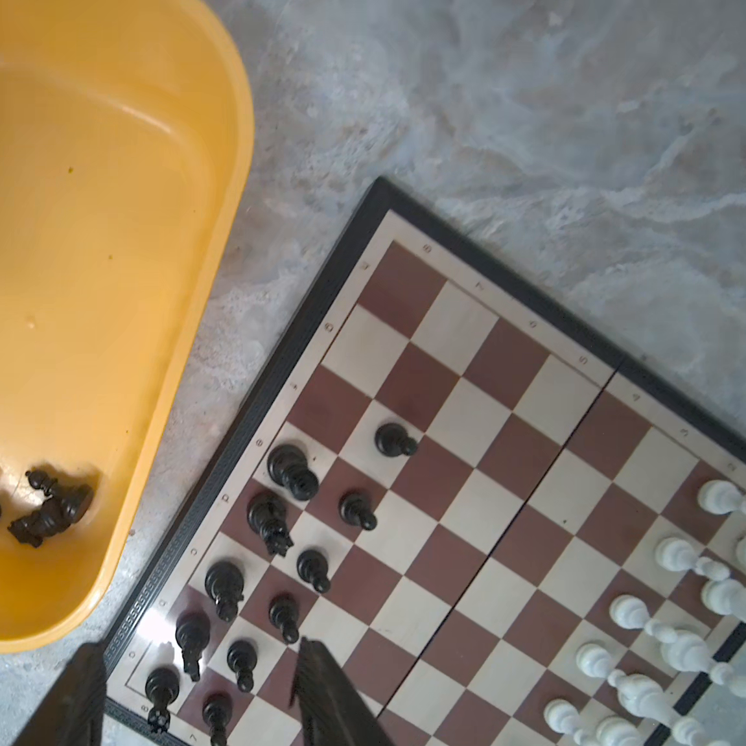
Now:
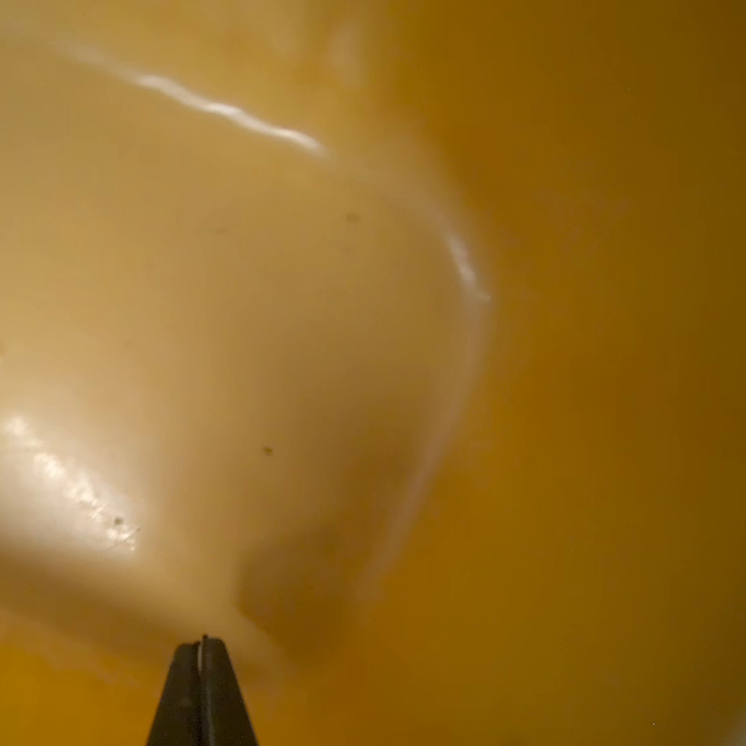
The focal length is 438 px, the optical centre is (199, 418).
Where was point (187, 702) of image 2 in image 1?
on the gripper
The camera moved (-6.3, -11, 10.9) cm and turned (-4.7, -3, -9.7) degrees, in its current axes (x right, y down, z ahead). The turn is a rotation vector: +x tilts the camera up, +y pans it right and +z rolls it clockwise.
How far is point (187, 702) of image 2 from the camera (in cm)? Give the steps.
In image 1: it moves with the camera, so can't triangulate
Estimated depth ≈ 7.5 cm
